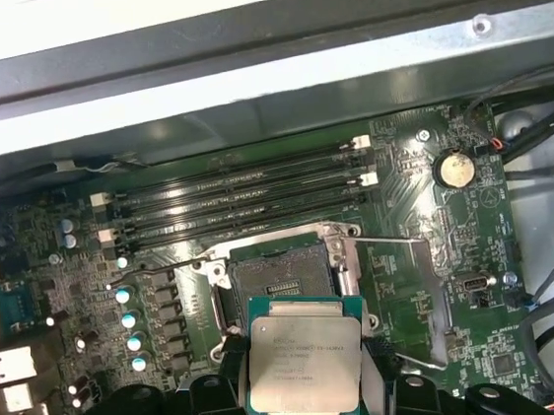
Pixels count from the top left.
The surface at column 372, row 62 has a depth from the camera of 3 inches.
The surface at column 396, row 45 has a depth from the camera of 3 inches.
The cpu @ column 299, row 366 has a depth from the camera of 6 inches.
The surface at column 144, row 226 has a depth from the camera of 9 inches.
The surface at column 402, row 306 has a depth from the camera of 9 inches.
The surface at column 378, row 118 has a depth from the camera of 9 inches.
